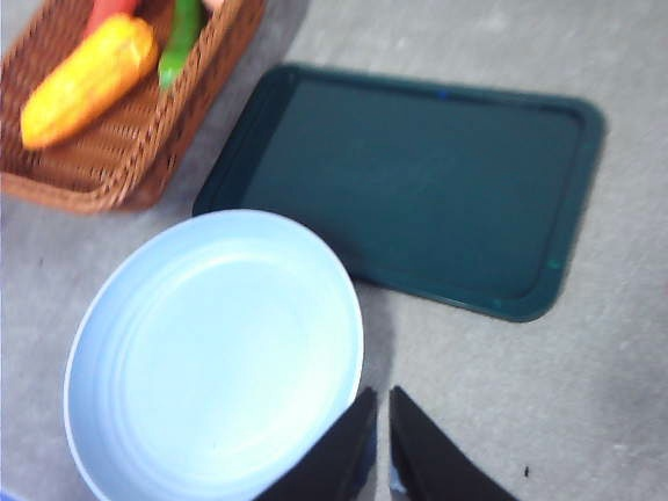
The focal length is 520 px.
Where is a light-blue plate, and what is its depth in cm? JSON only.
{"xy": [210, 365], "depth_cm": 34.6}
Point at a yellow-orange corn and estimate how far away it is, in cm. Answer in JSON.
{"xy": [88, 79], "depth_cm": 41.4}
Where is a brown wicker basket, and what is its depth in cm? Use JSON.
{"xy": [70, 174], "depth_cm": 43.4}
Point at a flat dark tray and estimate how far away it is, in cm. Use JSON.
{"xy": [418, 187], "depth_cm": 35.9}
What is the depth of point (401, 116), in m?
0.386
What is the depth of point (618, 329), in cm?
29.6
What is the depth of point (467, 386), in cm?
30.2
